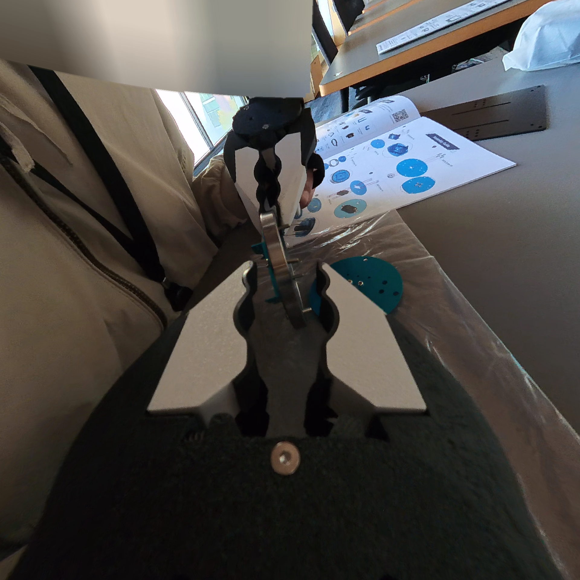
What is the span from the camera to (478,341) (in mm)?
156

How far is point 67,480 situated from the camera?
50mm

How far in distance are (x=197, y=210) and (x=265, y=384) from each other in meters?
0.27

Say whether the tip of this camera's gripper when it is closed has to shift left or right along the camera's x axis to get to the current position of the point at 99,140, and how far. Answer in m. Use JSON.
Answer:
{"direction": "left", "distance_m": 0.170}

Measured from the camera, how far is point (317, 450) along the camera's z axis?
0.166 ft

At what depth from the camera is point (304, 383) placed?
0.590ft

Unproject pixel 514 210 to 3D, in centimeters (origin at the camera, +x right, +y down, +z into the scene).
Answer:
(19.7, -7.0, 21.3)

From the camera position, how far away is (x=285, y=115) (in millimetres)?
235

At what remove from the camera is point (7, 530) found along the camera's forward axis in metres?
0.15

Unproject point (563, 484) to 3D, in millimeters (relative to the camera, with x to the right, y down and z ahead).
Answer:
(120, 86, 107)

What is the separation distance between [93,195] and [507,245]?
35.8 centimetres

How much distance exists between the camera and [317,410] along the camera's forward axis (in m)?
0.16

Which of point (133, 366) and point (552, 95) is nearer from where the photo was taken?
point (133, 366)

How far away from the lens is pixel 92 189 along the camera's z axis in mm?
222

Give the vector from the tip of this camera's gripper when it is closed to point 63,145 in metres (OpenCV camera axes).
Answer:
(-0.188, -0.105, 0.051)

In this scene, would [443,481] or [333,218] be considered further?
[333,218]

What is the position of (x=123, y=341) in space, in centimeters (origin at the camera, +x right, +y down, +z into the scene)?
(-15.4, 4.7, 22.4)

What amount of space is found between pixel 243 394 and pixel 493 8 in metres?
1.20

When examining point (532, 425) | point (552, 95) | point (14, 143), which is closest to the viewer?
point (532, 425)

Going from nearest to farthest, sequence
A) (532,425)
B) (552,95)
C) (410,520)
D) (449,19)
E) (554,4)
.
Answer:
1. (410,520)
2. (532,425)
3. (552,95)
4. (554,4)
5. (449,19)

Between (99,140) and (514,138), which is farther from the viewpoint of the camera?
(514,138)

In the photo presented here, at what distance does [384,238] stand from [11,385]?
0.31 meters

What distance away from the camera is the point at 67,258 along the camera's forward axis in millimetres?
196

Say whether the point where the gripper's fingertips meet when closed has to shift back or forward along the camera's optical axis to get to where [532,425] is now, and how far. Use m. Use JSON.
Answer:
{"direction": "back", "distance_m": 0.030}

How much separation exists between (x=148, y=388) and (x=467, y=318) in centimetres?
19.1

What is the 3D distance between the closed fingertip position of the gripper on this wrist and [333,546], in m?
0.13

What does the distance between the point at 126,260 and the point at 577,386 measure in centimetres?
34.5
